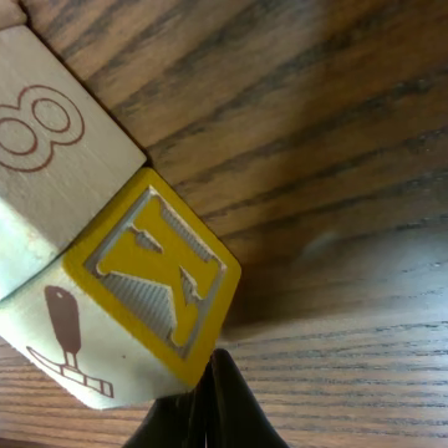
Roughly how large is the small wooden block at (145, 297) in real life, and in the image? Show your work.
Real size ≈ 4.0 cm
Endpoints: (57, 380), (213, 235)
Size in pixels = √((213 - 57)² + (380 - 235)²) = 213 px
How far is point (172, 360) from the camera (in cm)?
6.7
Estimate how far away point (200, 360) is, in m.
0.071
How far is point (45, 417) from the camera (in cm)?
18.4
